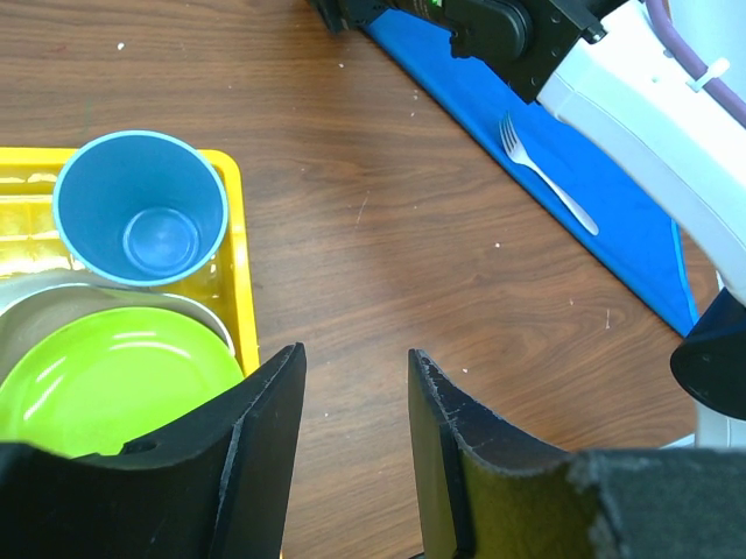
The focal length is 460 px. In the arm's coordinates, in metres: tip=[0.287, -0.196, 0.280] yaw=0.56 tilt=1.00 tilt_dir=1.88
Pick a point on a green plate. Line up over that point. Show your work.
Green plate: pixel (120, 372)
Going straight down, the gripper lands at: (256, 344)
Error right in the image ≈ -0.096 m
Error up in the image ≈ -0.017 m
Image right, in the arm's axes = (cos(yaw), sin(yaw)) = (cos(0.56), sin(0.56)) = (0.847, 0.531)
Image up, in the arm's axes = (-sin(yaw), cos(yaw)) = (-0.531, 0.847)
Move = error right × image right + error up × image up = -0.096 × (0.847, 0.531) + (-0.017) × (-0.531, 0.847) = (-0.072, -0.065) m
Target = tip + move = (0.287, -0.196) + (-0.072, -0.065) = (0.215, -0.261) m
Distance to move = √((-0.072)² + (-0.065)²) = 0.097 m
Lined up before moving (within 0.02 m)? 0.097 ≥ 0.02, so no
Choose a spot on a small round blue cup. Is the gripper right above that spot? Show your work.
Small round blue cup: pixel (138, 200)
Going straight down, the gripper lands at: (256, 344)
Error right in the image ≈ -0.095 m
Error up in the image ≈ 0.109 m
Image right, in the arm's axes = (cos(yaw), sin(yaw)) = (cos(0.56), sin(0.56)) = (0.847, 0.531)
Image up, in the arm's axes = (-sin(yaw), cos(yaw)) = (-0.531, 0.847)
Move = error right × image right + error up × image up = -0.095 × (0.847, 0.531) + 0.109 × (-0.531, 0.847) = (-0.138, 0.042) m
Target = tip + move = (0.287, -0.196) + (-0.138, 0.042) = (0.149, -0.154) m
Distance to move = √((-0.138)² + 0.042²) = 0.144 m
Lined up (within 0.02 m)? 0.144 ≥ 0.02, so no
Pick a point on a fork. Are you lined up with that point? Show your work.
Fork: pixel (516, 151)
Going straight down, the gripper lands at: (256, 344)
Error right in the image ≈ 0.274 m
Error up in the image ≈ 0.211 m
Image right, in the arm's axes = (cos(yaw), sin(yaw)) = (cos(0.56), sin(0.56)) = (0.847, 0.531)
Image up, in the arm's axes = (-sin(yaw), cos(yaw)) = (-0.531, 0.847)
Move = error right × image right + error up × image up = 0.274 × (0.847, 0.531) + 0.211 × (-0.531, 0.847) = (0.120, 0.324) m
Target = tip + move = (0.287, -0.196) + (0.120, 0.324) = (0.407, 0.128) m
Distance to move = √(0.120² + 0.324²) = 0.346 m
Lined up (within 0.02 m)? 0.346 ≥ 0.02, so no
